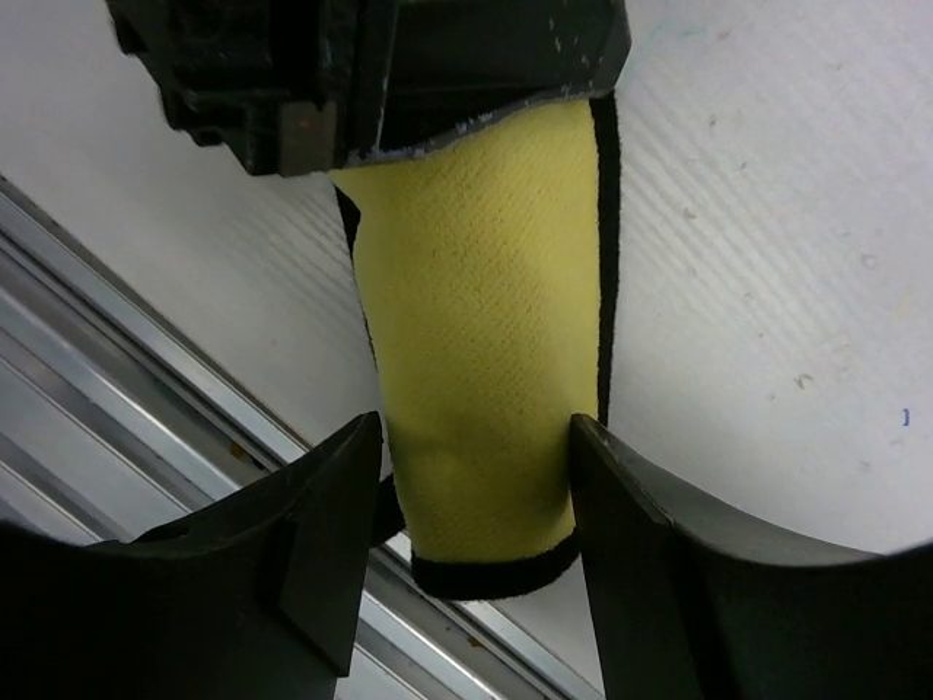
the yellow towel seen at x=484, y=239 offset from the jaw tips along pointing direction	0.018m
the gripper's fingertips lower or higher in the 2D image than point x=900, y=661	higher
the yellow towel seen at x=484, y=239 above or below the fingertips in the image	above
